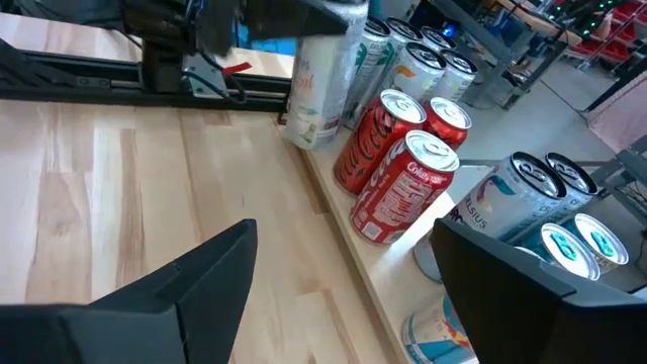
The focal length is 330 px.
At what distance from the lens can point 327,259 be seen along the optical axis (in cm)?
38.8

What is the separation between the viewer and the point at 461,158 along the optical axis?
7.731 ft

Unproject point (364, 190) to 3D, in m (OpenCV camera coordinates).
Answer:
(0.047, 0.012, 0.358)

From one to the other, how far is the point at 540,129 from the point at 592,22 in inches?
40.50

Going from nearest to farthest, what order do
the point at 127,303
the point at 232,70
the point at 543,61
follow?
the point at 127,303
the point at 232,70
the point at 543,61

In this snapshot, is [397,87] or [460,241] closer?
[460,241]

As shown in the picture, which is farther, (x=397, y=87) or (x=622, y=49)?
(x=622, y=49)

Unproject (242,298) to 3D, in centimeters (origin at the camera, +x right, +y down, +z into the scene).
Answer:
(-2.2, 3.3, 9.2)

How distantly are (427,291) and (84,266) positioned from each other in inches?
13.14

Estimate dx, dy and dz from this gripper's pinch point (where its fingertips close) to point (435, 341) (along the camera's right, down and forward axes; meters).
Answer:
(0.084, 0.116, 0.162)

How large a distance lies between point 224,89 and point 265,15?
0.272m

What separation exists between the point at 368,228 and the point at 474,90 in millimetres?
3355

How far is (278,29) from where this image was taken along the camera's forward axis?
0.250m

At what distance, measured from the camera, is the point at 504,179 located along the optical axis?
279 mm

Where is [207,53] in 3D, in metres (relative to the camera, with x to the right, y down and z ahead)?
(-0.076, -0.084, 0.218)

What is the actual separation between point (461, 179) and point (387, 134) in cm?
204.7

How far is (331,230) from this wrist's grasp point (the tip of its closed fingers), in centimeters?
31.5

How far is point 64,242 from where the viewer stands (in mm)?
296

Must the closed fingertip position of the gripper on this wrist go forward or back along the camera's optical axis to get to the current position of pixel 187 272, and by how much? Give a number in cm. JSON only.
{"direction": "back", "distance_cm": 4.0}

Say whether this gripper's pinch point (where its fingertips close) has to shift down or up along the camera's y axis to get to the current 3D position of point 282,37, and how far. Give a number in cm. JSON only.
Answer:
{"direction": "up", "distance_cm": 12.9}

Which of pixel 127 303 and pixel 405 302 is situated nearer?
pixel 127 303

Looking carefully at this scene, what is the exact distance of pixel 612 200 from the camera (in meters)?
2.741

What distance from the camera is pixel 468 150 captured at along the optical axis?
2.474m

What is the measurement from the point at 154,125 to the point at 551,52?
3.696m

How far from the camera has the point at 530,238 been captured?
0.273 meters

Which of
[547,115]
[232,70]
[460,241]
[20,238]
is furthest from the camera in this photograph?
[547,115]

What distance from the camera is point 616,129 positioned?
3.726 meters
